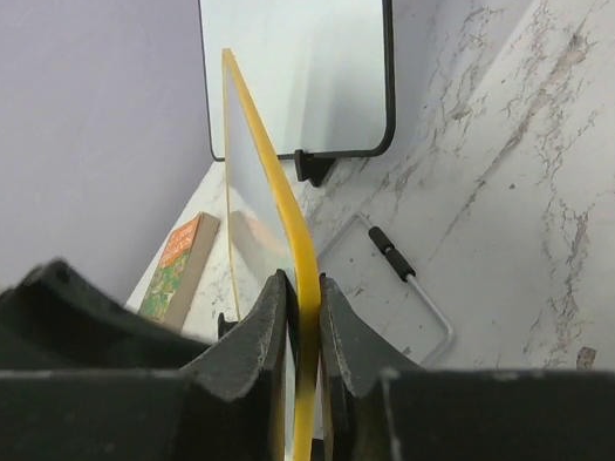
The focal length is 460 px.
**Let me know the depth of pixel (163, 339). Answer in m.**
around 0.241 m

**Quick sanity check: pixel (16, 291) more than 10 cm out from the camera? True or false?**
true

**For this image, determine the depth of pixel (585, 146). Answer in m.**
around 0.240 m

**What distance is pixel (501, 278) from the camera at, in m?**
around 0.243 m

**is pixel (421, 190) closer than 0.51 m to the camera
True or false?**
true

